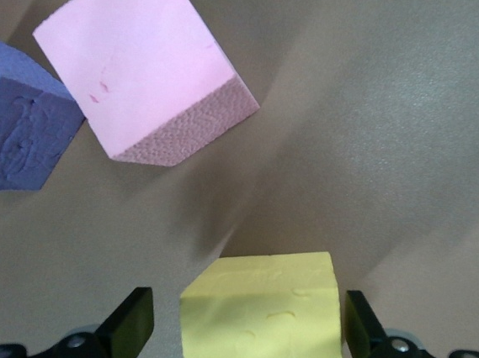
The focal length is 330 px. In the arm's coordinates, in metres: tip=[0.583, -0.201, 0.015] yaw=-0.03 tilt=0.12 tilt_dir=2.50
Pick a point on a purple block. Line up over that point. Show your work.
Purple block: pixel (40, 118)
Going straight down, the gripper lands at: (249, 307)
Error right in the image ≈ -0.106 m
Error up in the image ≈ 0.098 m
Image right, in the arm's axes = (cos(yaw), sin(yaw)) = (cos(-0.03), sin(-0.03)) = (1.000, -0.030)
Image up, in the arm's axes = (-sin(yaw), cos(yaw)) = (0.030, 1.000)
Move = error right · image right + error up · image up = -0.106 · (1.000, -0.030) + 0.098 · (0.030, 1.000) = (-0.103, 0.101) m
Goal = tip + move = (0.583, -0.201) + (-0.103, 0.101) = (0.480, -0.100) m
Length of the move = √((-0.103)² + 0.101²) = 0.144 m
Lined up already (within 0.02 m)? 0.144 ≥ 0.02, so no
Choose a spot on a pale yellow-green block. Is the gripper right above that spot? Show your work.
Pale yellow-green block: pixel (261, 315)
Going straight down, the gripper lands at: (249, 307)
Error right in the image ≈ 0.011 m
Error up in the image ≈ 0.012 m (measured in the arm's xy plane; from this camera angle, the point appears below the landing spot)
Image right, in the arm's axes = (cos(yaw), sin(yaw)) = (cos(-0.03), sin(-0.03)) = (1.000, -0.030)
Image up, in the arm's axes = (-sin(yaw), cos(yaw)) = (0.030, 1.000)
Move = error right · image right + error up · image up = 0.011 · (1.000, -0.030) + 0.012 · (0.030, 1.000) = (0.011, 0.012) m
Goal = tip + move = (0.583, -0.201) + (0.011, 0.012) = (0.594, -0.189) m
Length of the move = √(0.011² + 0.012²) = 0.016 m
Lined up (within 0.02 m)? 0.016 < 0.02, so yes
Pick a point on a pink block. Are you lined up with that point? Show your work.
Pink block: pixel (156, 88)
Going straight down, the gripper lands at: (249, 307)
Error right in the image ≈ -0.029 m
Error up in the image ≈ 0.100 m
Image right, in the arm's axes = (cos(yaw), sin(yaw)) = (cos(-0.03), sin(-0.03)) = (1.000, -0.030)
Image up, in the arm's axes = (-sin(yaw), cos(yaw)) = (0.030, 1.000)
Move = error right · image right + error up · image up = -0.029 · (1.000, -0.030) + 0.100 · (0.030, 1.000) = (-0.026, 0.101) m
Goal = tip + move = (0.583, -0.201) + (-0.026, 0.101) = (0.557, -0.100) m
Length of the move = √((-0.026)² + 0.101²) = 0.104 m
Lined up (within 0.02 m)? 0.104 ≥ 0.02, so no
